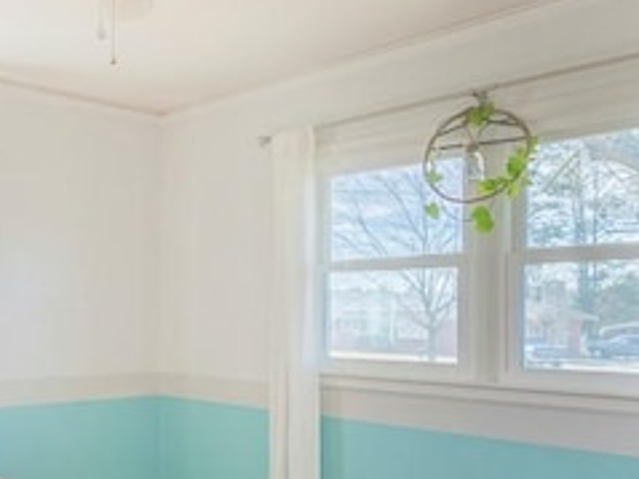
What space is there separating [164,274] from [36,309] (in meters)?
0.84

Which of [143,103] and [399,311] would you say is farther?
[143,103]

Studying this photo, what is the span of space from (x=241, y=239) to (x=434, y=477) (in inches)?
56.7

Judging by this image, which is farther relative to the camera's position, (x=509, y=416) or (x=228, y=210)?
(x=228, y=210)

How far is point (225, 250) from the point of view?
13.3ft

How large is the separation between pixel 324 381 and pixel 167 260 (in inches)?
48.5

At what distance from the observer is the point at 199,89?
3977 mm

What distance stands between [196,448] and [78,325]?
0.89m

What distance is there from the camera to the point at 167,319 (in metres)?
4.28

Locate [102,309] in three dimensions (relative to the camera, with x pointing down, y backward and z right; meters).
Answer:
(0.36, -4.00, -1.12)

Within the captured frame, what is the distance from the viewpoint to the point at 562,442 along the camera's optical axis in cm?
300

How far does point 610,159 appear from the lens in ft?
10.0

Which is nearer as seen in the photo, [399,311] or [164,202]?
[399,311]

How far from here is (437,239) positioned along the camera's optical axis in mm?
3415

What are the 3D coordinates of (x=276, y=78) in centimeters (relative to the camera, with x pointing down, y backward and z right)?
(-73, -386, -23)

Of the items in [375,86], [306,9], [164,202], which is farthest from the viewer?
[164,202]

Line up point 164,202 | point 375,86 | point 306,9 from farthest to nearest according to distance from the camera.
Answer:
point 164,202 → point 375,86 → point 306,9

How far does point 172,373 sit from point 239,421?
1.75 ft

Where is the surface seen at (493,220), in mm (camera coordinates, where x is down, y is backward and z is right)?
(-53, -3210, 593)

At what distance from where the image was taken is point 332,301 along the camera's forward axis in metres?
3.68

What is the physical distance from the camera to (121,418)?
4.01m

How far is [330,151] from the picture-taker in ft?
12.1

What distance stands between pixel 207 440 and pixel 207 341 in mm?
508
